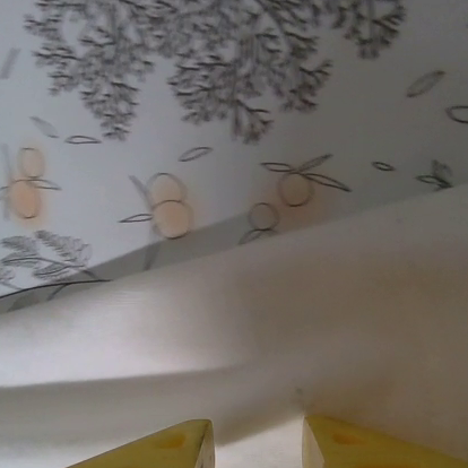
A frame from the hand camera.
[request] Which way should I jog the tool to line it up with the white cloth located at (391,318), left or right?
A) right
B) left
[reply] A
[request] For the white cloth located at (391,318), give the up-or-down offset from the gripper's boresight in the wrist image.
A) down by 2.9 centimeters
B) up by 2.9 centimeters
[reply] B
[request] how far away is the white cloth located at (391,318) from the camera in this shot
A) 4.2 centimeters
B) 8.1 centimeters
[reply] B
